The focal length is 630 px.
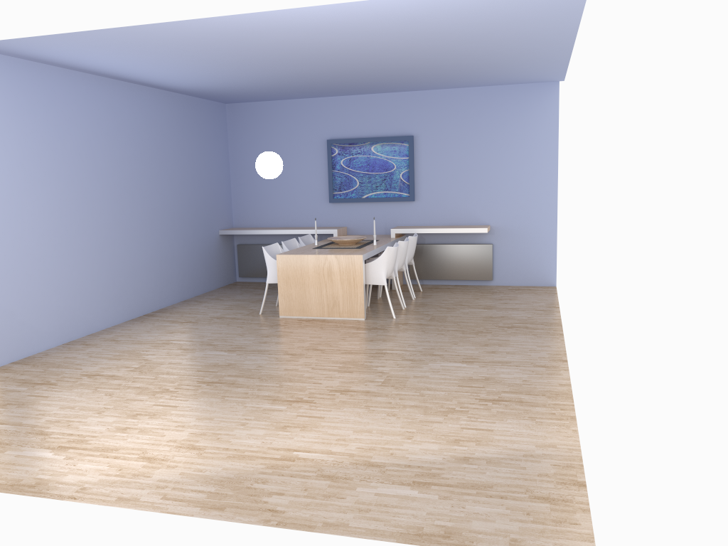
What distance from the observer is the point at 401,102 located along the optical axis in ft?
28.7

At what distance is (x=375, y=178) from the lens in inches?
352

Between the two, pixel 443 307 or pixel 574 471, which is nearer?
pixel 574 471

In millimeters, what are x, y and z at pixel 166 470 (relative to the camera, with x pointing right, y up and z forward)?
(-1071, -1071, 3411)

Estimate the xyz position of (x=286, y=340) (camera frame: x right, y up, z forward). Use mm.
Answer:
(-750, -653, 6127)

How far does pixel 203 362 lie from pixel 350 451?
230 centimetres

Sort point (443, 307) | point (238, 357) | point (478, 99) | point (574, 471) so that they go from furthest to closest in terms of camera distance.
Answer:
point (478, 99)
point (443, 307)
point (238, 357)
point (574, 471)

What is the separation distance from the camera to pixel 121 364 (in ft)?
18.0

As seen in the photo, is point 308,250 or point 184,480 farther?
point 308,250

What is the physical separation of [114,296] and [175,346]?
4.75ft

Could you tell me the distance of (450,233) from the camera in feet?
29.0

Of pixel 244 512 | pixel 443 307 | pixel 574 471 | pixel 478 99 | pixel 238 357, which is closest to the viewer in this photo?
pixel 244 512

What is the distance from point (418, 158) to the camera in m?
8.79

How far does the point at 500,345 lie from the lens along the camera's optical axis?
571 cm

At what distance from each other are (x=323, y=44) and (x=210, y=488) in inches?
152

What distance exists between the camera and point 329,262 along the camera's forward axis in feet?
22.6

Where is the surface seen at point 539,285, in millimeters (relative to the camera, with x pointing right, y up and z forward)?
(2406, -170, 8622)

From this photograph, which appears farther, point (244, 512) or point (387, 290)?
point (387, 290)

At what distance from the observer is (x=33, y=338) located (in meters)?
5.87

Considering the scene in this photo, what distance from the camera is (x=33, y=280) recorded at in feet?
19.2

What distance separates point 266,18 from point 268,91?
3791mm

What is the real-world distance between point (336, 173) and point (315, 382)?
4.80 m

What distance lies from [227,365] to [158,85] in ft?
12.8
